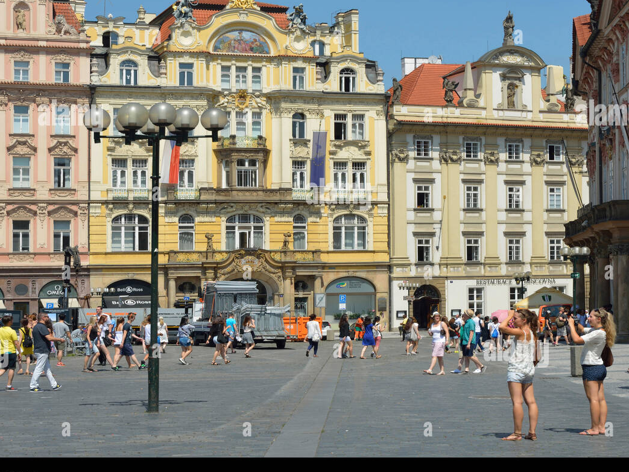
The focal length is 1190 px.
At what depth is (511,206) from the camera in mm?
77928

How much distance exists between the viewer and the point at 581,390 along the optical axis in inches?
929

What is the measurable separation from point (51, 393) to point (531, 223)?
57.8m

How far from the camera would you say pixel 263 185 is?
73.5 meters

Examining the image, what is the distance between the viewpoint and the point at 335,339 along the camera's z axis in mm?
68872

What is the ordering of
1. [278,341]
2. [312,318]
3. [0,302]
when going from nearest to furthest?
1. [312,318]
2. [278,341]
3. [0,302]

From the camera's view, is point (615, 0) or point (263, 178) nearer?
point (615, 0)

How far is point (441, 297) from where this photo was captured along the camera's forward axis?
75.3 m

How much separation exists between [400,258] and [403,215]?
105 inches

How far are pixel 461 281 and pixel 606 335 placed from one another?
199 feet

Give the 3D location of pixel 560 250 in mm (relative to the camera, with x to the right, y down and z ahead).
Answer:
(16135, 970, 78022)

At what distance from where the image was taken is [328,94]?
74.4 metres

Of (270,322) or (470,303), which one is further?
(470,303)

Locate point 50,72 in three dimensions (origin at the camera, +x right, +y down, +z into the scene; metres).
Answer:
(-15.51, -9.62, 70.35)

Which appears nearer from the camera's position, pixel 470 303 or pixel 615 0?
pixel 615 0

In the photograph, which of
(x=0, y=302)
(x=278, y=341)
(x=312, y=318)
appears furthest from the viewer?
(x=0, y=302)

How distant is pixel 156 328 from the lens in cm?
1893

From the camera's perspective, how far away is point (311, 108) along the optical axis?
74.3m

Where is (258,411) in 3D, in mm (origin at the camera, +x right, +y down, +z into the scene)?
(-887, 2781, 18944)

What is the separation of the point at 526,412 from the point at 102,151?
183ft

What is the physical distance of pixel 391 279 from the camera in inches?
2958

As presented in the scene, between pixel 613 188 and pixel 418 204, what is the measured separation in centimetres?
2670

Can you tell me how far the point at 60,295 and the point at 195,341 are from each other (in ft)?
50.7
